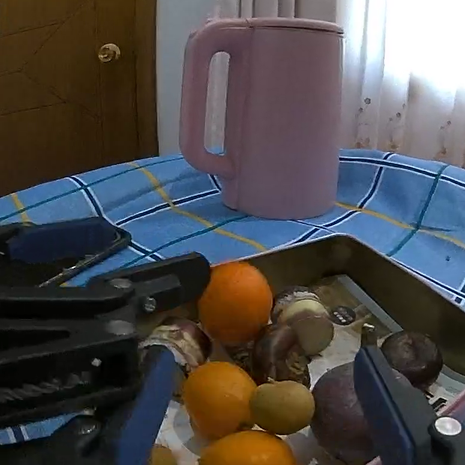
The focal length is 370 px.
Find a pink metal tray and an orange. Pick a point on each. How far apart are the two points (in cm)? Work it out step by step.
Pink metal tray: pixel (450, 318), depth ~ 19.6 cm
Orange: pixel (236, 301), depth ~ 19.1 cm
Difference in the image plane ~ 12.6 cm
Depth difference = 19.6 - 19.1 = 0.5 cm
Straight-line distance = sqrt(difference in the image plane**2 + depth difference**2) = sqrt(12.6**2 + 0.5**2) = 12.6 cm
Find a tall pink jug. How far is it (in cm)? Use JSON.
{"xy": [270, 120], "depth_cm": 35.4}
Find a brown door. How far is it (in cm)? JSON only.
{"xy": [30, 36], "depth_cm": 72.0}
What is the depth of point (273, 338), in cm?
18.4
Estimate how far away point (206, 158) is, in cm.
37.0
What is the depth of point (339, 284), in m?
0.276
